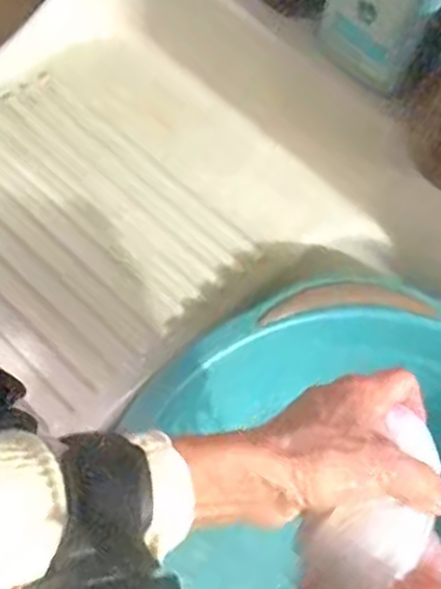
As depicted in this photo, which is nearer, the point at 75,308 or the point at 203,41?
the point at 75,308

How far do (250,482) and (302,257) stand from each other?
334 mm

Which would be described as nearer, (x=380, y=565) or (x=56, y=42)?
(x=380, y=565)

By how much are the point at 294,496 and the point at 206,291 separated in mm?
274

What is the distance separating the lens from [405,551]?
1.234 ft

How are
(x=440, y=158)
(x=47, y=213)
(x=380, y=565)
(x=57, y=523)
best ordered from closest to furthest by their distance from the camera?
(x=57, y=523)
(x=380, y=565)
(x=440, y=158)
(x=47, y=213)

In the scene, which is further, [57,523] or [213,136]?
[213,136]

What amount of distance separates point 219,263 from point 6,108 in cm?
22.9

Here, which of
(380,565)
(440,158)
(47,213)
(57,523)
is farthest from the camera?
(47,213)

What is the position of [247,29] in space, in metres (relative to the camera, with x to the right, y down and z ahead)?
(0.020, -0.213, 0.636)

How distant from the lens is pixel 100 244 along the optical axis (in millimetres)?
606

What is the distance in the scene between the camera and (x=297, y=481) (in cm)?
34.2

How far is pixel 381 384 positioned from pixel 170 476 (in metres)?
0.14

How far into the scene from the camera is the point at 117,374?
55.8cm

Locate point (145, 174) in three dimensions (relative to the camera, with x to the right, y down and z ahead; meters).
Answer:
(-0.064, -0.099, 0.643)

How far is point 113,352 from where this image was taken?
1.859ft

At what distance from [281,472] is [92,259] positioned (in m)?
0.31

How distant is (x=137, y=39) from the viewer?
0.66 meters

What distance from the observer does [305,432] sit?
350mm

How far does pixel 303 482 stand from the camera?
34.3cm

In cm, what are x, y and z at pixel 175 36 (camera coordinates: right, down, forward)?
(-3.9, -21.4, 64.9)

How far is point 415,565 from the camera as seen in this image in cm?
37.3

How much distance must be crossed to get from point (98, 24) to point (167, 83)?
79 mm
